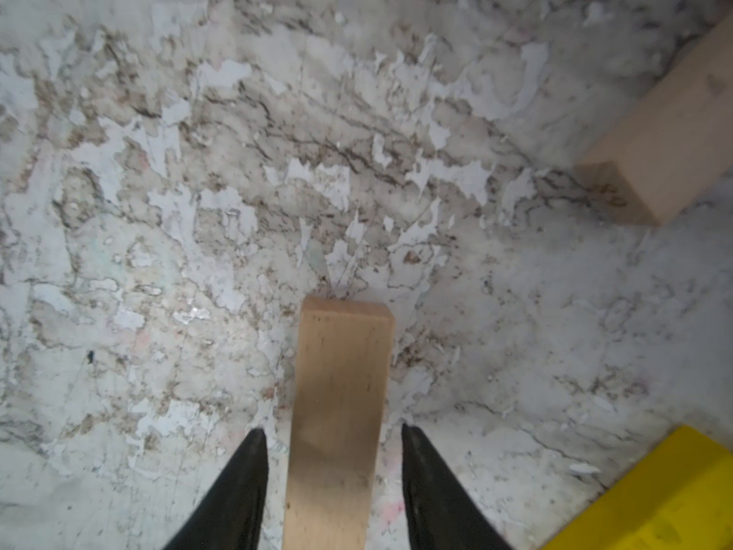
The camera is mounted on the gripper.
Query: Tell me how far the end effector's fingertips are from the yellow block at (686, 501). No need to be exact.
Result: 12 centimetres
